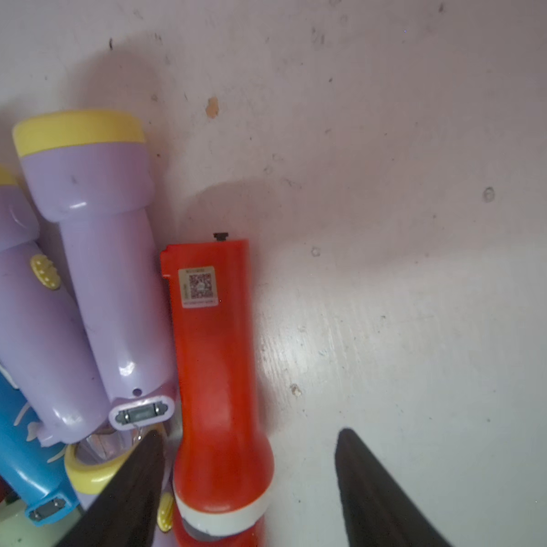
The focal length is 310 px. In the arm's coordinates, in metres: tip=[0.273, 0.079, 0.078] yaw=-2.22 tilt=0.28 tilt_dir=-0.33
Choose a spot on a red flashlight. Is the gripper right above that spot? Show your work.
Red flashlight: at (213, 360)
Going straight down, the gripper lands at: (264, 351)
Error right in the picture ≈ -0.019 m
Error up in the picture ≈ 0.010 m (measured parallel to the ground, though from here the point appears below the landing spot)
Picture right, in the arm's axes = (cos(yaw), sin(yaw)) = (cos(-2.22), sin(-2.22)) = (-0.605, -0.797)
Picture up, in the arm's axes = (-sin(yaw), cos(yaw)) = (0.797, -0.605)
Move = error right × picture right + error up × picture up = -0.019 × (-0.605, -0.797) + 0.010 × (0.797, -0.605) = (0.019, 0.009) m
Target = tip + move = (0.273, 0.079) + (0.019, 0.009) = (0.292, 0.088) m
Distance to move = √(0.019² + 0.009²) = 0.021 m
Lined up (within 0.02 m)? 0.021 ≥ 0.02, so no
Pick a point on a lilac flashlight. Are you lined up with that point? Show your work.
Lilac flashlight: at (109, 283)
Going straight down, the gripper lands at: (264, 351)
Error right in the picture ≈ -0.061 m
Error up in the picture ≈ 0.039 m
Picture right, in the arm's axes = (cos(yaw), sin(yaw)) = (cos(-2.22), sin(-2.22)) = (-0.605, -0.797)
Picture up, in the arm's axes = (-sin(yaw), cos(yaw)) = (0.797, -0.605)
Move = error right × picture right + error up × picture up = -0.061 × (-0.605, -0.797) + 0.039 × (0.797, -0.605) = (0.068, 0.025) m
Target = tip + move = (0.273, 0.079) + (0.068, 0.025) = (0.341, 0.104) m
Distance to move = √(0.068² + 0.025²) = 0.072 m
Lined up (within 0.02 m)? 0.072 ≥ 0.02, so no
